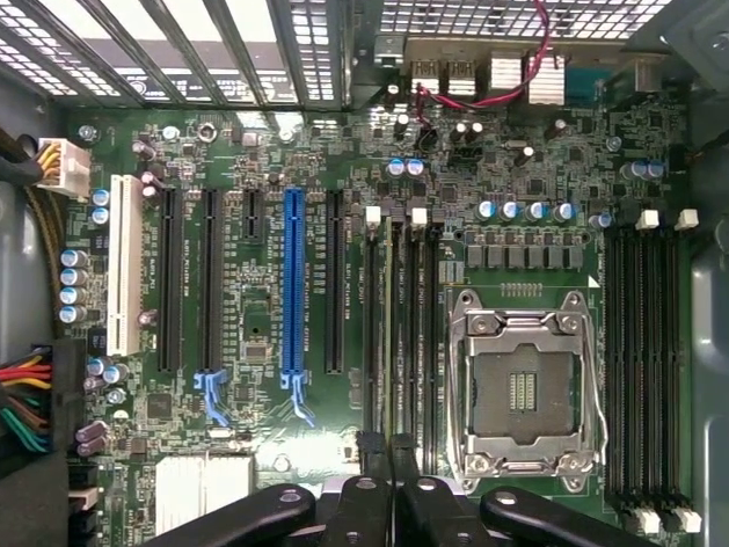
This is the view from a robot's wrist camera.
distance the surface at [698, 256] and the surface at [556, 423]
0.117 m
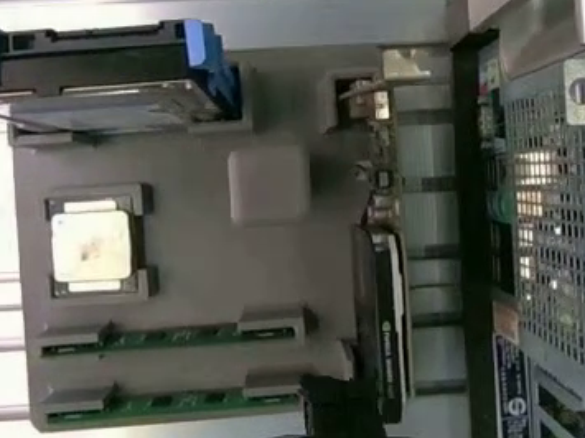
distance the surface at [514, 405] and the surface at [137, 60]
0.282 m
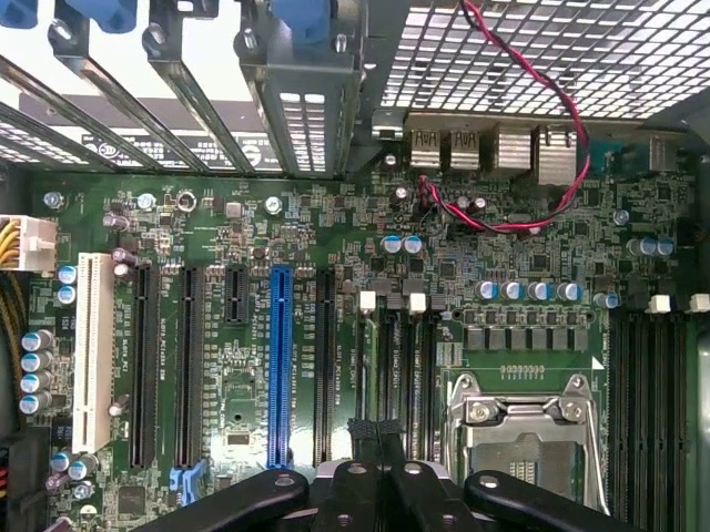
distance the surface at [439, 231] and the surface at [397, 84]
0.079 m
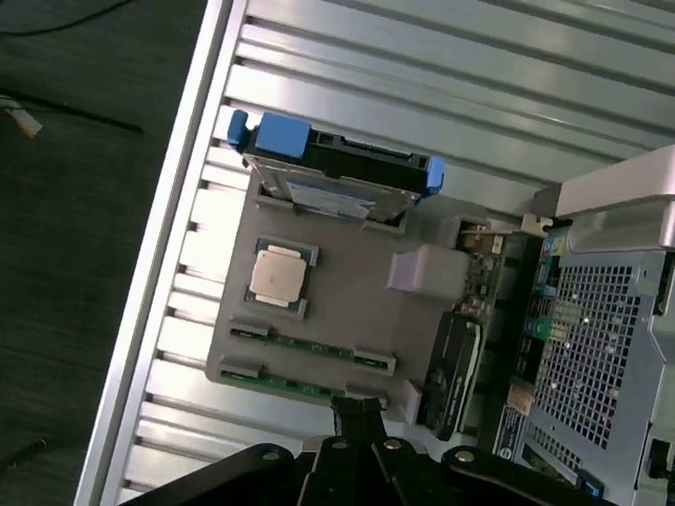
distance the surface at [57, 412] and the surface at [254, 473]
1.417 m
